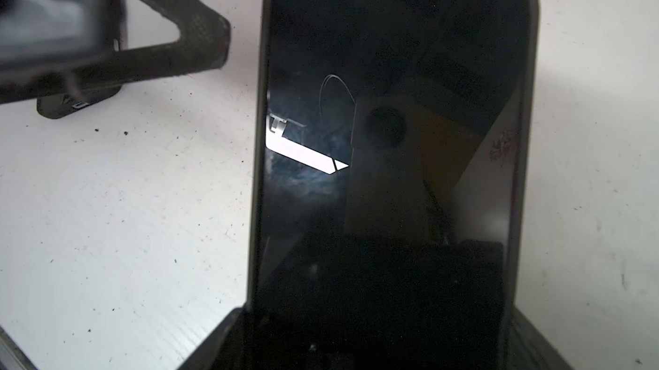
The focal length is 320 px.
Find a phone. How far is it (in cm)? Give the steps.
Pixel: (398, 43)
Endpoints: (253, 185), (522, 199)
Size in the image = √((522 − 253)² + (199 − 185)²) = 269 px
True size ≈ 7.4 cm
Depth = focal length × true size / size in the image = 320 × 7.4 / 269 = 8.8 cm
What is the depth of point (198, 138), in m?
0.265
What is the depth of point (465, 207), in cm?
8.6
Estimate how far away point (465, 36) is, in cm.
8.3
